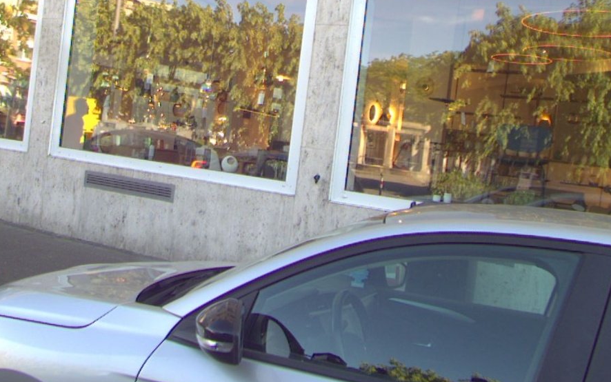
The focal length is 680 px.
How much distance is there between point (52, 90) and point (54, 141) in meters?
0.59

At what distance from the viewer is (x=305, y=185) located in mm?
6623

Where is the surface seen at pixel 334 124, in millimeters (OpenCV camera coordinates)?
(258, -611, 6521)

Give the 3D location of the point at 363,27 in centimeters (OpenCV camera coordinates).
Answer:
(53, -148, 642)

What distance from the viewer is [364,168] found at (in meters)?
6.56

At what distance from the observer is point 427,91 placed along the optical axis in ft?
38.2

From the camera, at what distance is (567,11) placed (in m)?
6.67

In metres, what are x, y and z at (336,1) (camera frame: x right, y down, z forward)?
(0.29, -1.74, 6.48)

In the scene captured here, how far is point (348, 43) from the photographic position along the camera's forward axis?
644 cm

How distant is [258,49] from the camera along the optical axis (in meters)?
12.4

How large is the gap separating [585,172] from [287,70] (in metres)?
18.6

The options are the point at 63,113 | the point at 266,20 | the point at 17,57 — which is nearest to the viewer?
the point at 63,113

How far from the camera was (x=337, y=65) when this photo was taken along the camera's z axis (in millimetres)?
6462

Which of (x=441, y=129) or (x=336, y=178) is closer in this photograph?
(x=336, y=178)

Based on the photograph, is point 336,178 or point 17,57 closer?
point 336,178

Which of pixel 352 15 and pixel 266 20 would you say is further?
pixel 266 20

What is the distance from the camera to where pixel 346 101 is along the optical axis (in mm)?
6513

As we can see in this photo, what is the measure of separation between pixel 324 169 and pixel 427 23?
595 centimetres

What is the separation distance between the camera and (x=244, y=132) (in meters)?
12.2

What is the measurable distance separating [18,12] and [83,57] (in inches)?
310

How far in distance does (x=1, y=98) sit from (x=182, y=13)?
22.3 ft

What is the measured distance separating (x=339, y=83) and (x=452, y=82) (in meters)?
5.75

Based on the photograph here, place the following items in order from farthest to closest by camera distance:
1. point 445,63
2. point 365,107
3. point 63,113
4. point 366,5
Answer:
1. point 445,63
2. point 63,113
3. point 365,107
4. point 366,5
